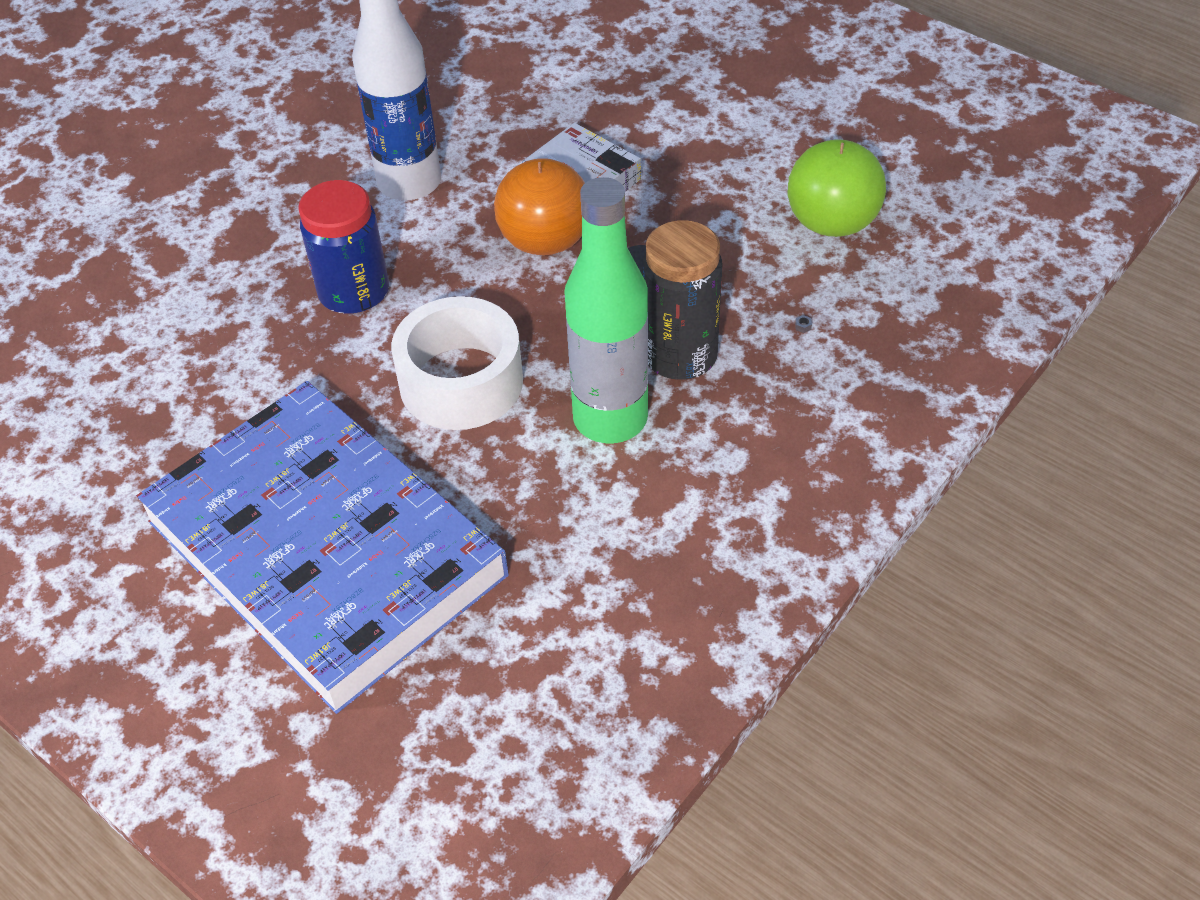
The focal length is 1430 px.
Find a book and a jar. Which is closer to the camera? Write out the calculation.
Book: at (324, 542), depth ≈ 102.8 cm
Jar: at (343, 246), depth ≈ 115.1 cm
Depths: 102.8 < 115.1
Closer to the camera: book
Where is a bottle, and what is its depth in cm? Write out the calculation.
Location: (607, 322)
Opposite edges: (566, 310), (647, 310)
Apparent span = 647 − 566 = 81 px
Actual span ≈ 5.8 cm
Depth = focal length × actual span / apparent span = 1430 × 5.8 / 81 = 102.4 cm
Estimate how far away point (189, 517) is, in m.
1.046
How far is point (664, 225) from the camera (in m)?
1.091
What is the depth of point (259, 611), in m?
0.993
